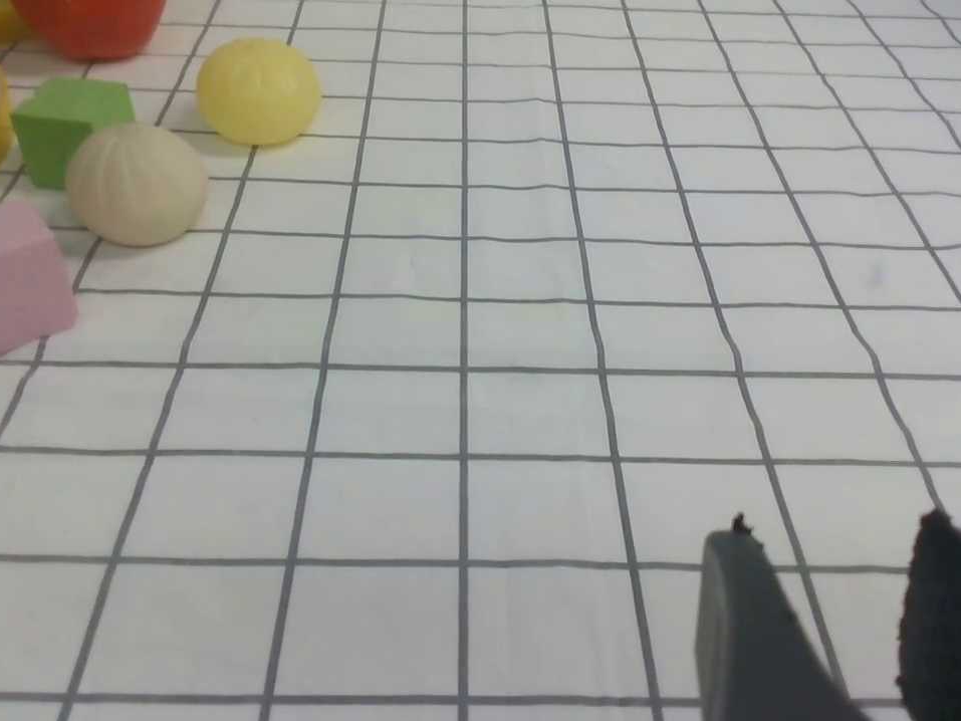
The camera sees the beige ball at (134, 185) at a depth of 13.3 inches.
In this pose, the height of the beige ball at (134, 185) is 1.5 inches.
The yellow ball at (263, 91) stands 1.5 inches high.
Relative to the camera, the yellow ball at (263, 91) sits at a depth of 15.5 inches.
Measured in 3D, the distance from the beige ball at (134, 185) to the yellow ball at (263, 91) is 3.3 inches.
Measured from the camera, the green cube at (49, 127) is 14.4 inches away.
